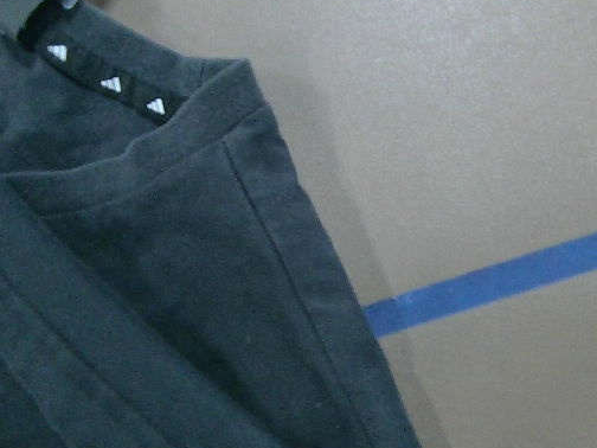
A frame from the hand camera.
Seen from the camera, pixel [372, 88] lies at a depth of 17 cm.
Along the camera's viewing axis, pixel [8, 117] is 18 cm out.
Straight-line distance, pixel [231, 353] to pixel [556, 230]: 10 cm.
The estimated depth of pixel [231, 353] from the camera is 16 cm.
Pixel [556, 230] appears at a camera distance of 16 cm.
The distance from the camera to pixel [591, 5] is 16 cm.
